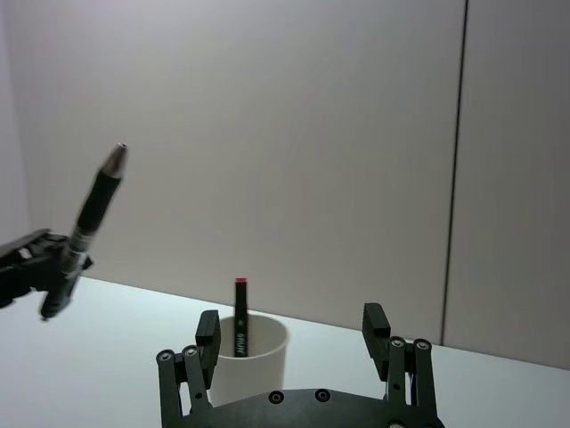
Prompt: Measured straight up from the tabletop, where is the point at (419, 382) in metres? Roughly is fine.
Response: ~0.22 m.

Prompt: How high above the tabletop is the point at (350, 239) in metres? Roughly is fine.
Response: ~0.15 m.

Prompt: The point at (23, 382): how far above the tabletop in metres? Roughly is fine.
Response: ~0.00 m.

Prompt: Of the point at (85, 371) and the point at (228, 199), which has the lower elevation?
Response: The point at (85, 371).

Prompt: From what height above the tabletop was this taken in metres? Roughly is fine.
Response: ~0.30 m.

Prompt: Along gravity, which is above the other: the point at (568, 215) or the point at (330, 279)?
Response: The point at (568, 215).

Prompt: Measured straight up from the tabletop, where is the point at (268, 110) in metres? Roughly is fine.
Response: ~0.35 m.

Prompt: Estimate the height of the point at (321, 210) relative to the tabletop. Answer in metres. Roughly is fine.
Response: ~0.19 m.

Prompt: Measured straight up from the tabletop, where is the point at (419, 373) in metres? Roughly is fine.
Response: ~0.22 m.

